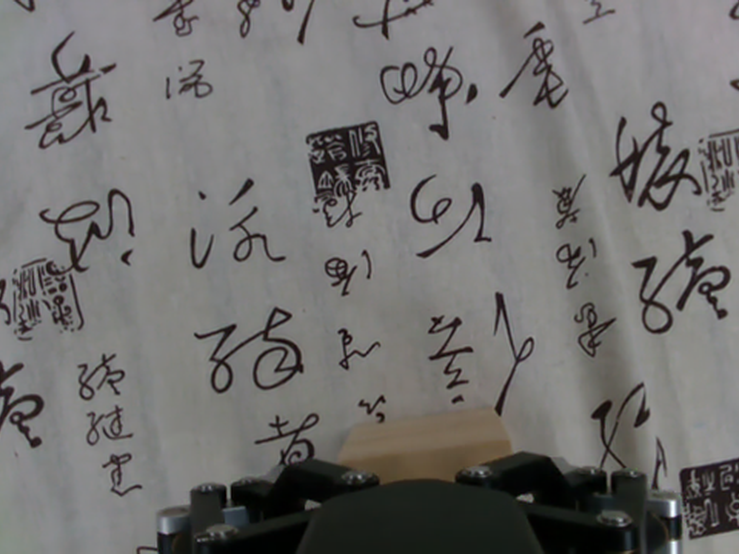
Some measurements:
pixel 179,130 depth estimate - 295 millimeters
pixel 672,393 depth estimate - 279 millimeters
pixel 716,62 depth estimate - 277 millimeters
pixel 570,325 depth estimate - 281 millimeters
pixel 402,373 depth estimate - 288 millimeters
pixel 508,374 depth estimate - 284 millimeters
